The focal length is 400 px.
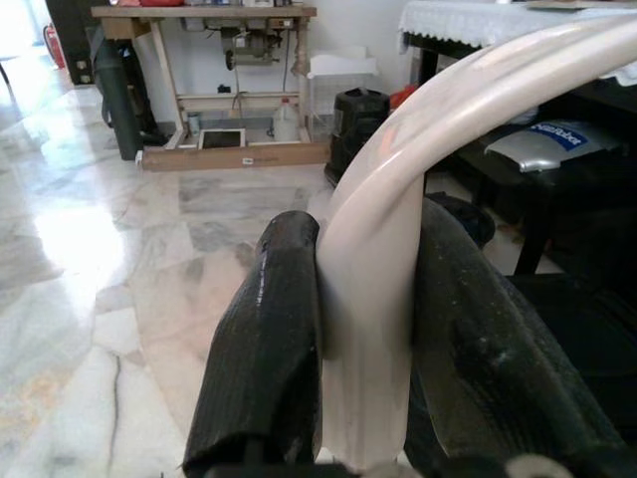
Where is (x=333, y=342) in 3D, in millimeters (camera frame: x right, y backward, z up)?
(3, -79, -21)

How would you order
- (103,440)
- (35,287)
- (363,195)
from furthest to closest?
(35,287) → (103,440) → (363,195)

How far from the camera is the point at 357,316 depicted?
0.074 metres

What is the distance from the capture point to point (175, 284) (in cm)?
120.2

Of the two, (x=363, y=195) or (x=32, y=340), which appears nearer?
(x=363, y=195)

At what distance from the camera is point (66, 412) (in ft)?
2.798

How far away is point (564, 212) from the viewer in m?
0.845

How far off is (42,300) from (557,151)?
138.5cm

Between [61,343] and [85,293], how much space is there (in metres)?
0.192

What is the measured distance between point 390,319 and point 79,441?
0.963 meters

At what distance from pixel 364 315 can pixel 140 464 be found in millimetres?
883

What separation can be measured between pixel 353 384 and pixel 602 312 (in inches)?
37.32

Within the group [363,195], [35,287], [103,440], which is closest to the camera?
[363,195]

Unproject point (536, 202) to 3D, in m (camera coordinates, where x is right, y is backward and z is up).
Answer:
(0.475, -0.868, 0.065)

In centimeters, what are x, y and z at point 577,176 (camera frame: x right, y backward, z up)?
(53.6, -82.5, 11.5)

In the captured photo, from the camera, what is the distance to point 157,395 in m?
0.885

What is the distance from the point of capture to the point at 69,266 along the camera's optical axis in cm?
128.2

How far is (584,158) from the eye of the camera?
0.852 metres

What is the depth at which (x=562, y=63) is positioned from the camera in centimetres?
7.5

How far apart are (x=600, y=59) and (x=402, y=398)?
78mm

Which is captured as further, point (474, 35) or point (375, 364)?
point (474, 35)

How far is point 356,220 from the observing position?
6.4 cm

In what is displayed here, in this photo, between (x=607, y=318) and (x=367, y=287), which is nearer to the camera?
(x=367, y=287)
